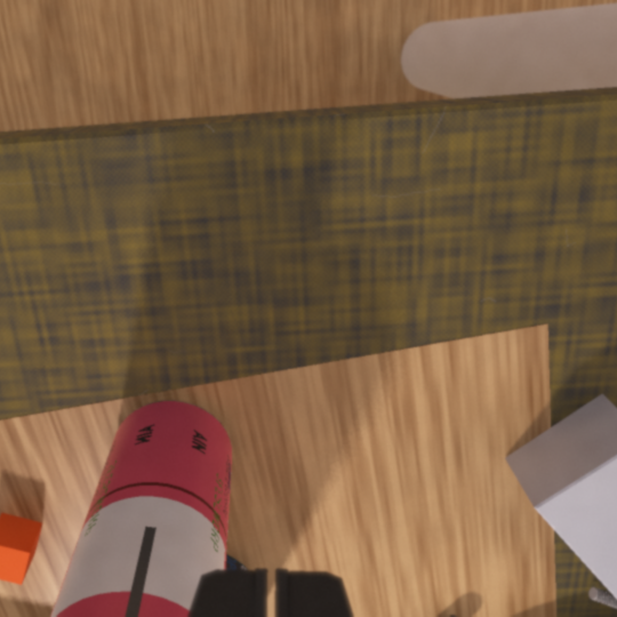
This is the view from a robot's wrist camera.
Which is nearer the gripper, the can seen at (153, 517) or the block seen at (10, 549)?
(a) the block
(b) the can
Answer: b
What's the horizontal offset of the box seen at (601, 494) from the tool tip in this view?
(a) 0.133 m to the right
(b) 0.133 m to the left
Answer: a
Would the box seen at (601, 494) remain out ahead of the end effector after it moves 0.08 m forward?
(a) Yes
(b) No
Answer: a
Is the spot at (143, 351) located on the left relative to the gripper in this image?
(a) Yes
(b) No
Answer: a
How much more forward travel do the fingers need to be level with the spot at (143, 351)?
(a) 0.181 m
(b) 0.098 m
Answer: a
